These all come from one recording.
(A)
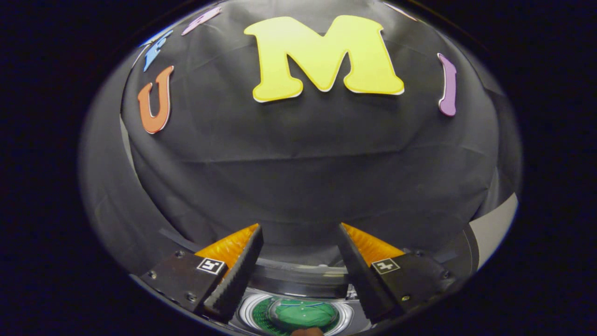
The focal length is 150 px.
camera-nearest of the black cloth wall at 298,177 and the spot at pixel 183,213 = The black cloth wall at 298,177.
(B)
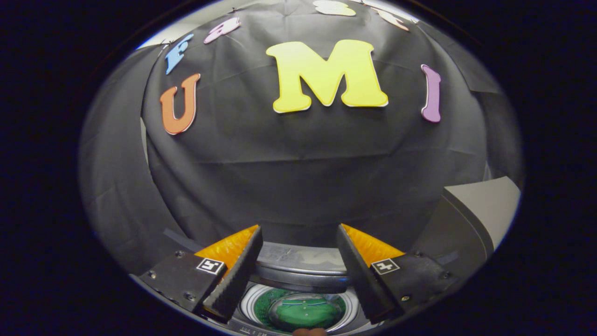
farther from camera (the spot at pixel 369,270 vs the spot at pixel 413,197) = The spot at pixel 413,197.
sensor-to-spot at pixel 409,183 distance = 37.4 centimetres.
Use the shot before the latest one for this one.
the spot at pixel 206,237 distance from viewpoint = 72.0 centimetres.
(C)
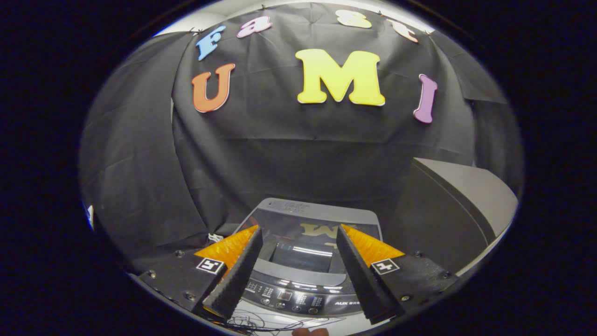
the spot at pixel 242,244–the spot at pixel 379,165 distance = 48.2 centimetres.
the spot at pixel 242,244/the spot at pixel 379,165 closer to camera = The spot at pixel 242,244.
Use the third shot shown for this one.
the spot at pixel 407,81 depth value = 30.4 centimetres.
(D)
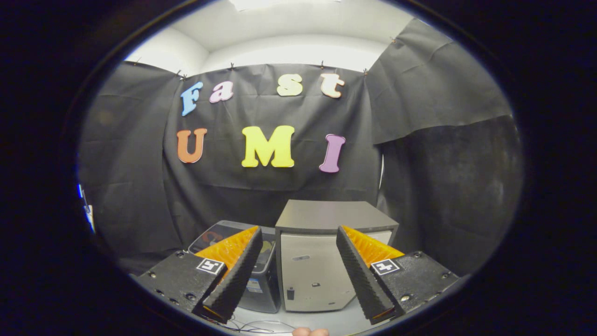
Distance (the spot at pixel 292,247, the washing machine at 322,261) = 10.5 centimetres.
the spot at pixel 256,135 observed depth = 95.8 centimetres.
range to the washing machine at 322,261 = 37.6 centimetres.
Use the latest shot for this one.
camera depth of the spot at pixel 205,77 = 92.3 centimetres.
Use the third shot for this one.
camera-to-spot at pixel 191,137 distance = 55.3 centimetres.
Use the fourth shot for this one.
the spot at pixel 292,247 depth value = 37.2 centimetres.
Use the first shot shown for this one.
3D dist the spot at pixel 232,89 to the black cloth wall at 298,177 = 33.4 centimetres.
